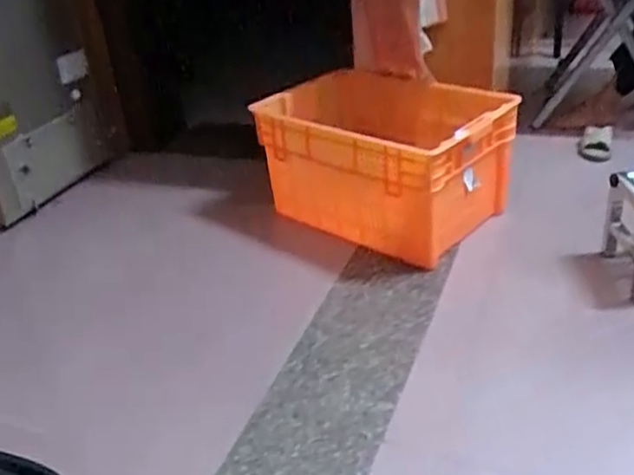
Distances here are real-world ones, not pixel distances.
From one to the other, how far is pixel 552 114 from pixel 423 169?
1.198m

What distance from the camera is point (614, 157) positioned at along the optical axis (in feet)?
6.950

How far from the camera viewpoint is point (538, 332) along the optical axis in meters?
1.399

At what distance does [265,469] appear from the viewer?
1127 millimetres

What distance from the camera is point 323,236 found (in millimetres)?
1908

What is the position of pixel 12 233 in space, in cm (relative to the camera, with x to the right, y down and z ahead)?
(-90.6, -1.2, 199.1)

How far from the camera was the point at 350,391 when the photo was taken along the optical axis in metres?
1.244

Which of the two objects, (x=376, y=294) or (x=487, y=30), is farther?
(x=487, y=30)

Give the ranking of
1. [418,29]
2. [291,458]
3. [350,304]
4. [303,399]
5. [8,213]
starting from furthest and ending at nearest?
[8,213] → [418,29] → [350,304] → [303,399] → [291,458]

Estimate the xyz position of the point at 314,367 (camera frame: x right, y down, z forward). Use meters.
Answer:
(-0.005, 0.260, 1.338)

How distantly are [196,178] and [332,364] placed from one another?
3.649 feet

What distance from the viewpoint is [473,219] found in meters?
1.713

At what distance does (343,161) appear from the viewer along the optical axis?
5.388ft

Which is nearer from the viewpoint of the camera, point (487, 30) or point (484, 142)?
point (484, 142)

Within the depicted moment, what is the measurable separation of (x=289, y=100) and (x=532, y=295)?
35.95 inches

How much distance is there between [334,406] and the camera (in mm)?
1227

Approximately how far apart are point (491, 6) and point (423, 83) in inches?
13.57

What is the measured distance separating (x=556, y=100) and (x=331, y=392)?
1.625 meters

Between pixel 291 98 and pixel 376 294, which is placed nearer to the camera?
pixel 376 294

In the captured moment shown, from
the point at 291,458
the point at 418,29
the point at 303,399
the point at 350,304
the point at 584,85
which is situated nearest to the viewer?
the point at 291,458

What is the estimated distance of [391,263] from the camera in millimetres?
1692

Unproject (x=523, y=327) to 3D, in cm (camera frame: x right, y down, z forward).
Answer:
(43.3, 18.8, 140.0)

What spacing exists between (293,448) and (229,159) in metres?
1.112
